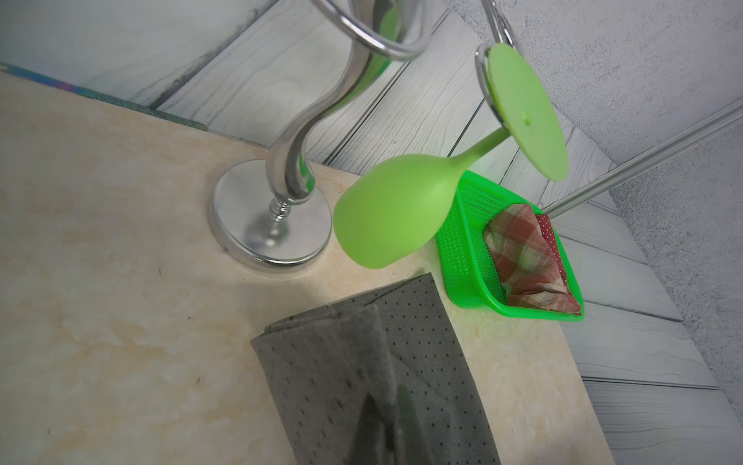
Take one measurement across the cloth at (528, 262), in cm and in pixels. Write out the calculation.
True size ≈ 21.2 cm
Edges: (507, 207), (546, 309)
Apparent size = √((546 - 507)² + (309 - 207)²) = 109 px
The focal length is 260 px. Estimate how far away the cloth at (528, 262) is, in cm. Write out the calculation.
Depth = focal length · true size / apparent size = 260 · 21.2 / 109 = 50.6 cm
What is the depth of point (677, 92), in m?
0.483
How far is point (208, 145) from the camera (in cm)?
32.4
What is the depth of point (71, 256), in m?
0.221
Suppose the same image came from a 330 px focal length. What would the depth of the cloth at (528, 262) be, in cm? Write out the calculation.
Depth = focal length · true size / apparent size = 330 · 21.2 / 109 = 64.2 cm
